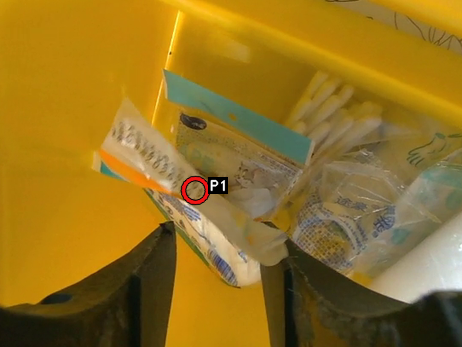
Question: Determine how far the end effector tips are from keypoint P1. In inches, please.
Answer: 1.2 inches

